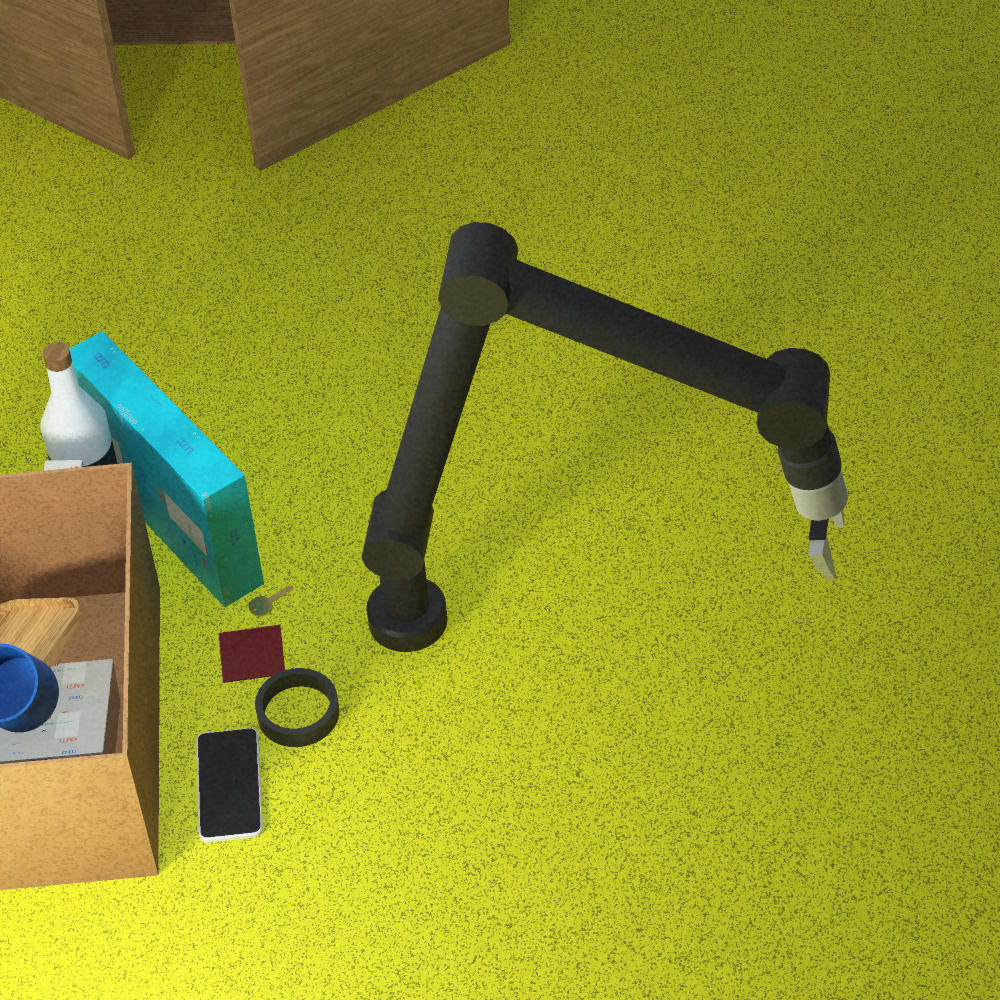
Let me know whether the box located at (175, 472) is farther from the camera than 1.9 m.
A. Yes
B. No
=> A
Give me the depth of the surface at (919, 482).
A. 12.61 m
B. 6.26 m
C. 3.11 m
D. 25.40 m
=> C
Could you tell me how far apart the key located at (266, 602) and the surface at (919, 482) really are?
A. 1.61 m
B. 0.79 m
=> B
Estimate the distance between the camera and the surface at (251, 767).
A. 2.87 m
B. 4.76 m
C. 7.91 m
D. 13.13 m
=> A
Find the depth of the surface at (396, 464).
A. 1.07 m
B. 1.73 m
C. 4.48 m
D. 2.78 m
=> D
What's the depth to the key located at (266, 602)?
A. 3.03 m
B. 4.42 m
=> A
